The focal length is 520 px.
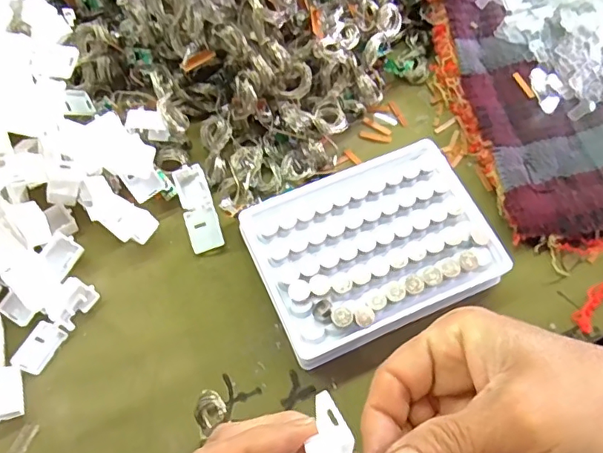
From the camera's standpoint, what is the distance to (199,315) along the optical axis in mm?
309

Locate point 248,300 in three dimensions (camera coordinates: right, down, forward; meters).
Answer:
(-0.032, 0.044, 0.313)

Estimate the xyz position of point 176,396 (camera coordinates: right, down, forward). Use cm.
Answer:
(-6.9, 9.4, 28.8)

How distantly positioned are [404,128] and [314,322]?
6.35 inches

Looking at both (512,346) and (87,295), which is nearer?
(512,346)

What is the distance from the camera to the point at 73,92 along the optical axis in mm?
356

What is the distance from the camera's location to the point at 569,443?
0.186m

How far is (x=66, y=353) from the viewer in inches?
11.65

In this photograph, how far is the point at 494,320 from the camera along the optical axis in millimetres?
222

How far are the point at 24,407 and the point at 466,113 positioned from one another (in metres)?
0.326

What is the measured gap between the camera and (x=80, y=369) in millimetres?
292

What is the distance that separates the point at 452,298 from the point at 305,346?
0.089 m

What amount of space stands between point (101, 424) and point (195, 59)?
0.221 m

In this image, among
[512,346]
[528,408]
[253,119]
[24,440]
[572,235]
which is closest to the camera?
[528,408]

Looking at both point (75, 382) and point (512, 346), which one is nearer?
point (512, 346)

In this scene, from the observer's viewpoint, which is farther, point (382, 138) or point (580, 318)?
point (382, 138)

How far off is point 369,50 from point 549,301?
19.0 centimetres

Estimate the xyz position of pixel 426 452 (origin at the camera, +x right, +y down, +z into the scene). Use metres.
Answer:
(0.048, 0.086, 0.201)

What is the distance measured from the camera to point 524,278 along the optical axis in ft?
1.057

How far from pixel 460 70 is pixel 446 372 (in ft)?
0.740

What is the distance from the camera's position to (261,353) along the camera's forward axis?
29.9 centimetres

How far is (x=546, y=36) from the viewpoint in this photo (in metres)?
0.373

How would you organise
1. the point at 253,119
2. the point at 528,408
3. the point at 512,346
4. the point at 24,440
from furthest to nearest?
the point at 253,119 > the point at 24,440 > the point at 512,346 > the point at 528,408
